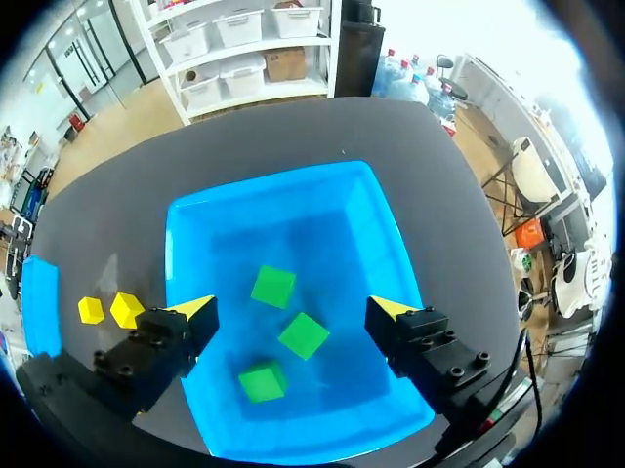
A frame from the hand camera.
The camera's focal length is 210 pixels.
estimated depth of the green cubes at pixel (303, 335): 14.0 cm
point (232, 115) depth from viewpoint: 29.2 cm
closer: point (360, 59) or point (308, 377): Point (308, 377)
